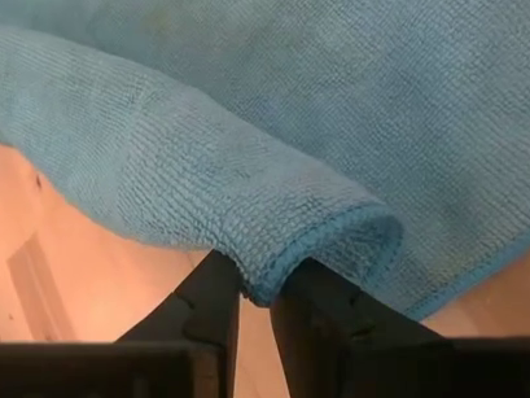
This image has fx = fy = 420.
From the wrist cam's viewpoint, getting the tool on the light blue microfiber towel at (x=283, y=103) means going up.
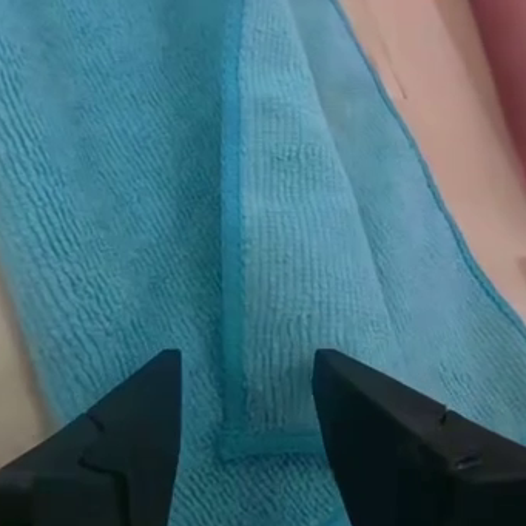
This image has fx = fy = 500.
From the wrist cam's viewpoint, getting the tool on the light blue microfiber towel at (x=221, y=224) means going up.
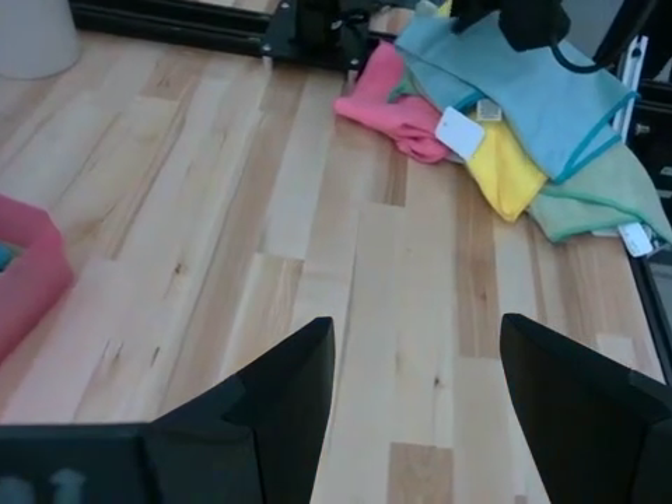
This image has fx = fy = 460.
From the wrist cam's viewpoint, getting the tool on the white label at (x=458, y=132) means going up.
